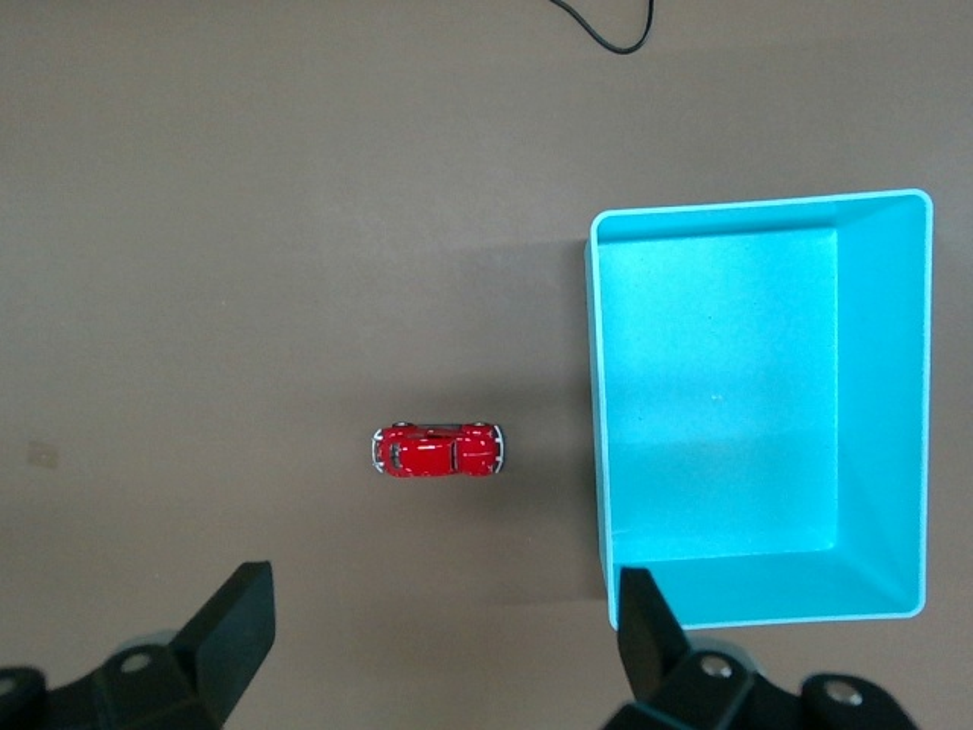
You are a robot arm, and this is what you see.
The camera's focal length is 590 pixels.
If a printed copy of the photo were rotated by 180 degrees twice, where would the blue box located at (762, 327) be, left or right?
Right
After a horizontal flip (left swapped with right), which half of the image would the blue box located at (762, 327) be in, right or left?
Left
